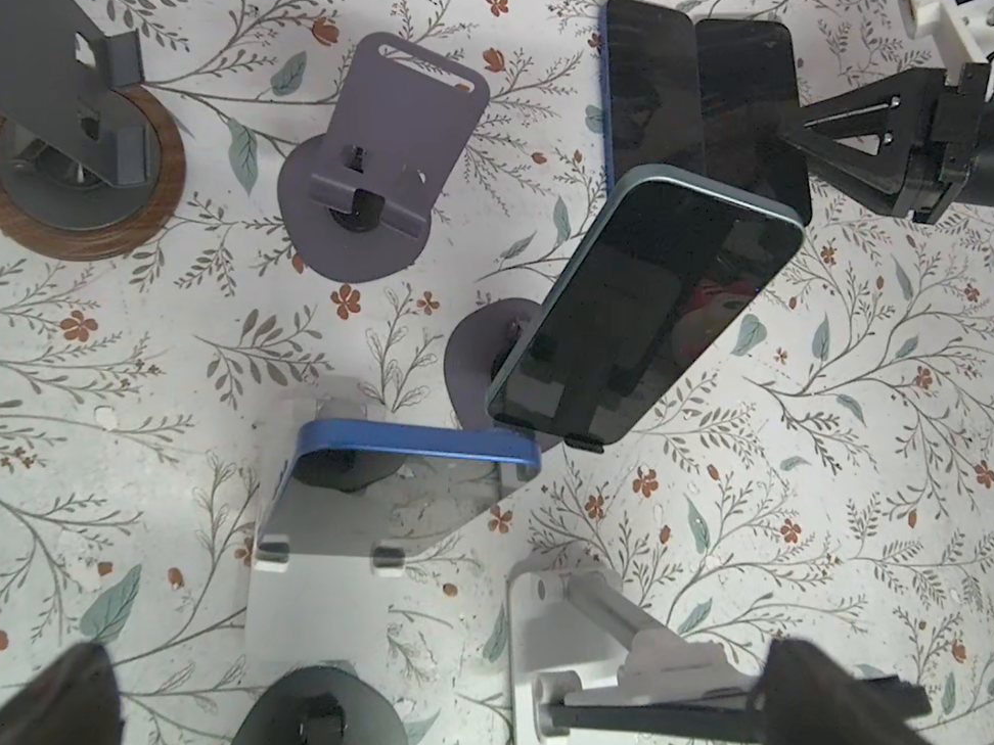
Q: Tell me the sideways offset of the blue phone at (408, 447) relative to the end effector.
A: Left by 0.9 cm.
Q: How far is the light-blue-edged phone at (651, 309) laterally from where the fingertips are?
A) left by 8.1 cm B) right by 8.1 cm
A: B)
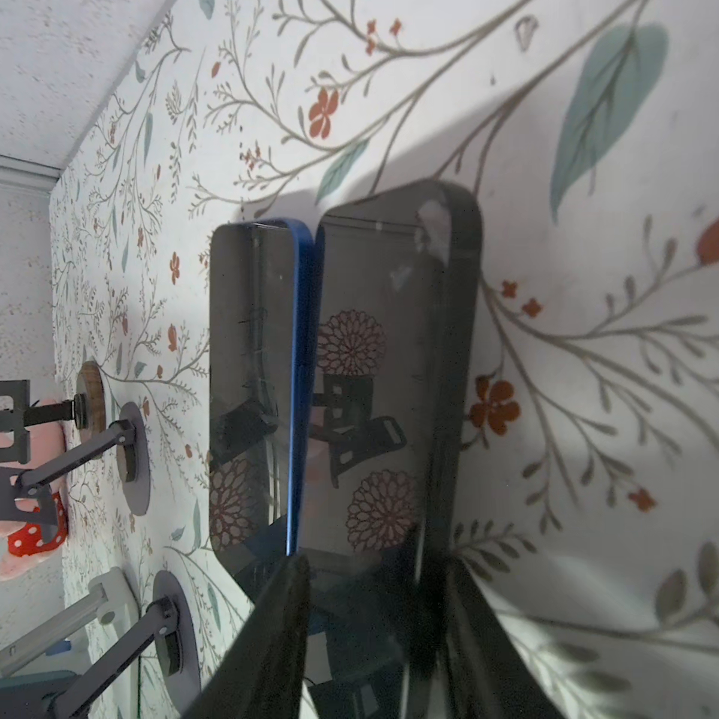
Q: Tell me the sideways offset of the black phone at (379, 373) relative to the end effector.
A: Right by 0.3 cm.
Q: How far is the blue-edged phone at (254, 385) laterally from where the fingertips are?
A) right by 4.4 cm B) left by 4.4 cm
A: B)
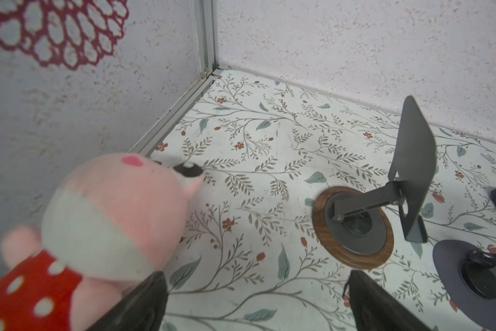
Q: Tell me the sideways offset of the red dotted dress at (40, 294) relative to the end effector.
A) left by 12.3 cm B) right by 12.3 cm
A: A)
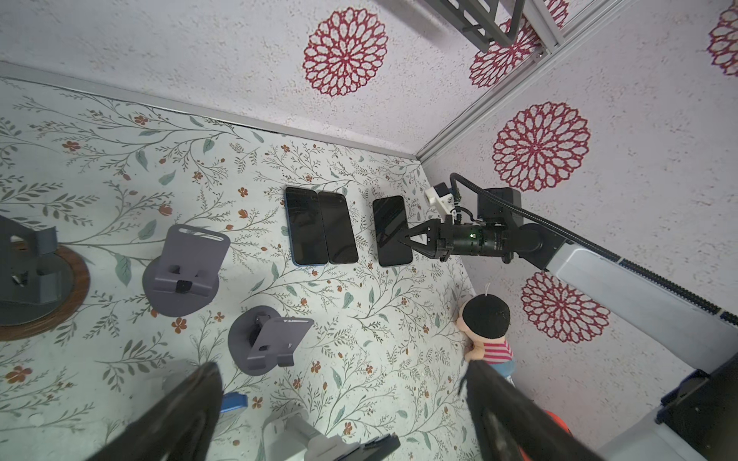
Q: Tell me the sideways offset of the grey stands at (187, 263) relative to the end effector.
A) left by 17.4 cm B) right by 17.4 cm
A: A)
